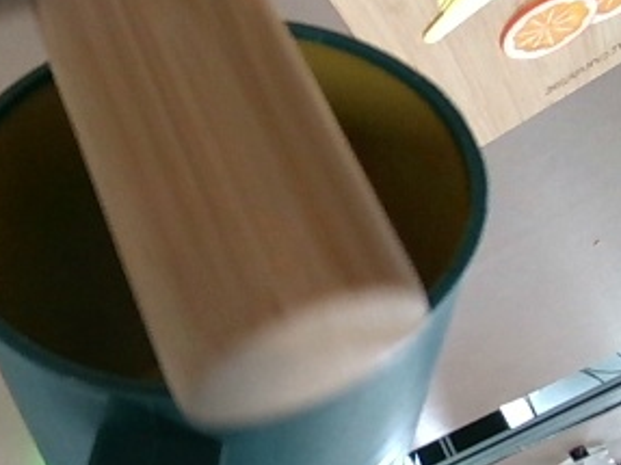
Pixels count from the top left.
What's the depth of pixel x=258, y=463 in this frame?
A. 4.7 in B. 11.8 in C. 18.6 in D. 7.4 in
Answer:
A. 4.7 in
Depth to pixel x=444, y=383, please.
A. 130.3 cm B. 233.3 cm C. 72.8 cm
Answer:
A. 130.3 cm
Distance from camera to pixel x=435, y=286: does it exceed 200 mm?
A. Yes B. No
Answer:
B. No
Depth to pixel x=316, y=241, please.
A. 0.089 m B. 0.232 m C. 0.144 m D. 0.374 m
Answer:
A. 0.089 m
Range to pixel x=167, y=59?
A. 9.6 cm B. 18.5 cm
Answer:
A. 9.6 cm
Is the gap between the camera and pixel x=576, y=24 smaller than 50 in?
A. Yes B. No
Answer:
A. Yes
